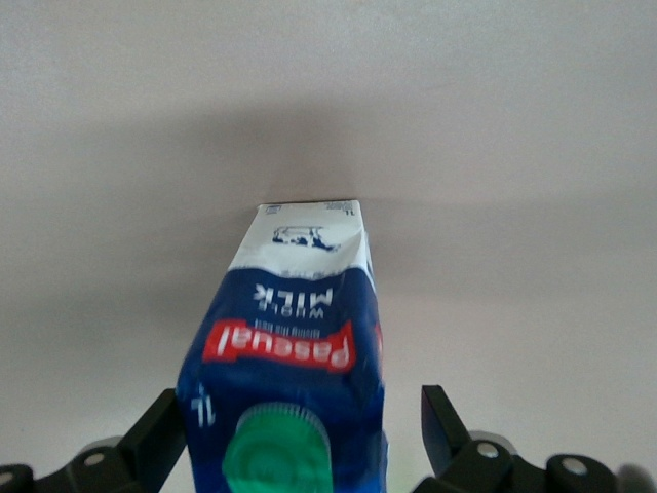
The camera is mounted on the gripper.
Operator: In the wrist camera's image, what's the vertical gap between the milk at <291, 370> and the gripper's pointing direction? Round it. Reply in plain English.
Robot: Move 1 inch up.
